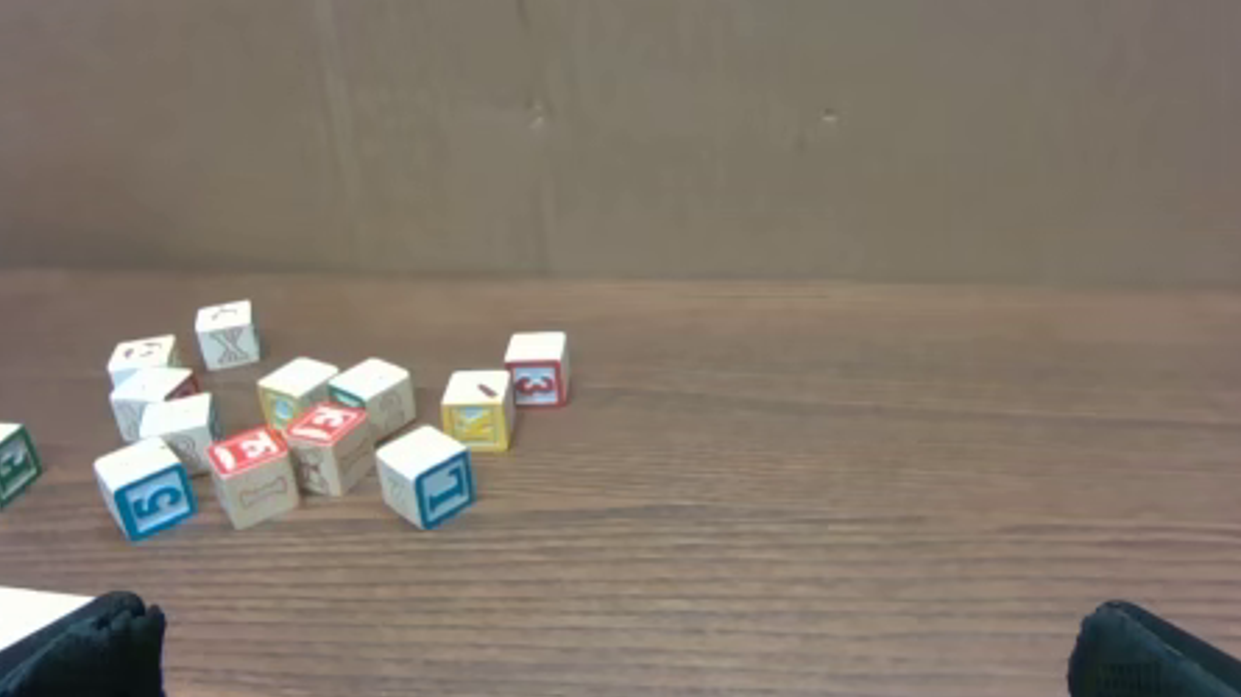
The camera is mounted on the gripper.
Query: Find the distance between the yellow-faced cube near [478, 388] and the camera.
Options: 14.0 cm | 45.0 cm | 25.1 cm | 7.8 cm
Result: 45.0 cm
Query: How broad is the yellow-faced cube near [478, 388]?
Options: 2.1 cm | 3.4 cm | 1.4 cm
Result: 3.4 cm
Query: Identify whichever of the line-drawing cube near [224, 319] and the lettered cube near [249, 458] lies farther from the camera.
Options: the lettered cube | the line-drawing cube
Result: the line-drawing cube
